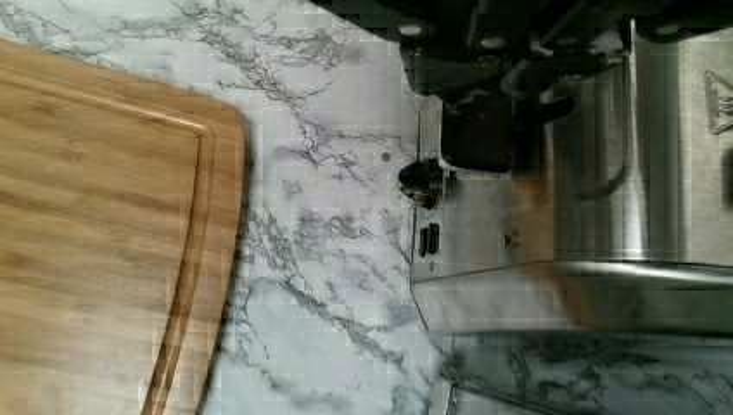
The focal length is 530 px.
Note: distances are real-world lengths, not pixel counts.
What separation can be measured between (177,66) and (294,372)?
0.648ft

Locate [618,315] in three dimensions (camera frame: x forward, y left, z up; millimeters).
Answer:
(170, -77, -36)

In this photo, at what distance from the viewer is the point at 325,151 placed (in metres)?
0.338

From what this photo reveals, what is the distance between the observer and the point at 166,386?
0.274 metres

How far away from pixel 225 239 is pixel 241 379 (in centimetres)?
7.9

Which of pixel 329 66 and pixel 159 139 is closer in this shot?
pixel 159 139

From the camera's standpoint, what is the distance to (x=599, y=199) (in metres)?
0.172

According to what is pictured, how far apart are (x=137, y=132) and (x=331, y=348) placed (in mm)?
165

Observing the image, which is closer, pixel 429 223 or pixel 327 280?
pixel 429 223

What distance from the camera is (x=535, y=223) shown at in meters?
0.186

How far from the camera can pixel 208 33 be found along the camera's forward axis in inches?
13.28

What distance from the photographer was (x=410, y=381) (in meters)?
0.320

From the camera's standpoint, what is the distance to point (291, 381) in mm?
305

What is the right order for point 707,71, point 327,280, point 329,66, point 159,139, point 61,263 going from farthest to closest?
point 329,66 > point 327,280 > point 159,139 > point 61,263 > point 707,71

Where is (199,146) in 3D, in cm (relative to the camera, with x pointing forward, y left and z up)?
(30.4, 10.0, 3.2)

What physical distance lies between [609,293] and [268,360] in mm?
200

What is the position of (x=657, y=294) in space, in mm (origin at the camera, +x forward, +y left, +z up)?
(165, -87, -29)

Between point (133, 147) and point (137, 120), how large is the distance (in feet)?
0.053

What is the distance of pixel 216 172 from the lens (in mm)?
302

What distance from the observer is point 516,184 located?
0.650ft

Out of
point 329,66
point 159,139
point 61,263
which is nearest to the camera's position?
point 61,263

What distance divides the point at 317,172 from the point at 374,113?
0.183ft

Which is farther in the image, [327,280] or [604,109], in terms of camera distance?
[327,280]
